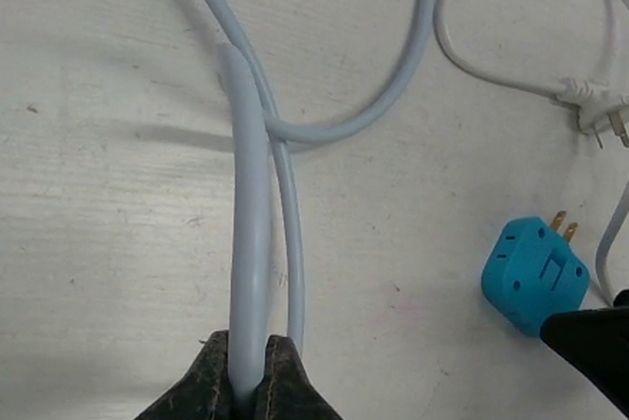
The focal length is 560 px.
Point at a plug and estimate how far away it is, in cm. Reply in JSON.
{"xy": [605, 108], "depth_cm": 36.8}
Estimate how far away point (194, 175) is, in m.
0.245
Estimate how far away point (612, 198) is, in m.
0.375
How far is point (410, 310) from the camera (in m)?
0.299
